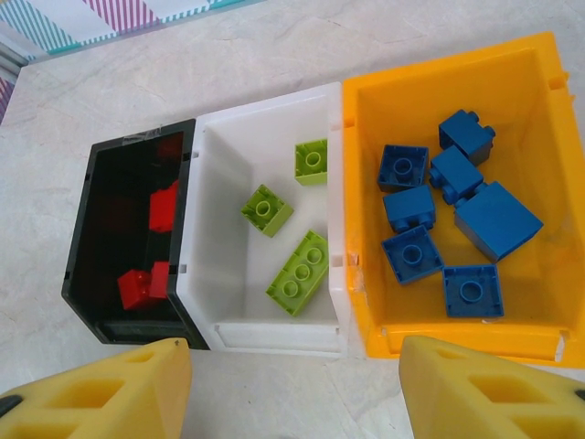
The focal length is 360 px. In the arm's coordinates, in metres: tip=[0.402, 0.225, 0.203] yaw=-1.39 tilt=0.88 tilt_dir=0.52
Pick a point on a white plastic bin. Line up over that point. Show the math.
White plastic bin: at (228, 274)
Where the gripper would land: (385, 353)
Error right in the picture ≈ -0.120 m
Error up in the picture ≈ 0.062 m
Picture right, in the arm's axes = (cos(yaw), sin(yaw)) = (cos(-1.39), sin(-1.39)) = (0.180, -0.984)
Picture up, in the arm's axes = (-sin(yaw), cos(yaw)) = (0.984, 0.180)
Move = error right × picture right + error up × picture up = -0.120 × (0.180, -0.984) + 0.062 × (0.984, 0.180) = (0.039, 0.129) m
Goal = tip + move = (0.402, 0.225) + (0.039, 0.129) = (0.441, 0.354) m
Distance to move = √(0.039² + 0.129²) = 0.135 m
Lined up to begin with (within 0.02 m)? 0.135 ≥ 0.02, so no
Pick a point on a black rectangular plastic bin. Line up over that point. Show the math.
Black rectangular plastic bin: at (137, 329)
Where the gripper would land: (385, 353)
Error right in the picture ≈ -0.203 m
Error up in the picture ≈ 0.020 m
Picture right, in the arm's axes = (cos(yaw), sin(yaw)) = (cos(-1.39), sin(-1.39)) = (0.180, -0.984)
Picture up, in the arm's axes = (-sin(yaw), cos(yaw)) = (0.984, 0.180)
Move = error right × picture right + error up × picture up = -0.203 × (0.180, -0.984) + 0.020 × (0.984, 0.180) = (-0.017, 0.203) m
Goal = tip + move = (0.402, 0.225) + (-0.017, 0.203) = (0.385, 0.428) m
Distance to move = √((-0.017)² + 0.203²) = 0.204 m
Lined up to begin with (within 0.02 m)? 0.204 ≥ 0.02, so no
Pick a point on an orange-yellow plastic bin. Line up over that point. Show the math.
Orange-yellow plastic bin: at (549, 283)
Where the gripper would land: (385, 353)
Error right in the picture ≈ 0.098 m
Error up in the picture ≈ 0.038 m
Picture right, in the arm's axes = (cos(yaw), sin(yaw)) = (cos(-1.39), sin(-1.39)) = (0.180, -0.984)
Picture up, in the arm's axes = (-sin(yaw), cos(yaw)) = (0.984, 0.180)
Move = error right × picture right + error up × picture up = 0.098 × (0.180, -0.984) + 0.038 × (0.984, 0.180) = (0.055, -0.090) m
Goal = tip + move = (0.402, 0.225) + (0.055, -0.090) = (0.457, 0.135) m
Distance to move = √(0.055² + (-0.090)²) = 0.105 m
Lined up to begin with (within 0.02 m)? 0.105 ≥ 0.02, so no
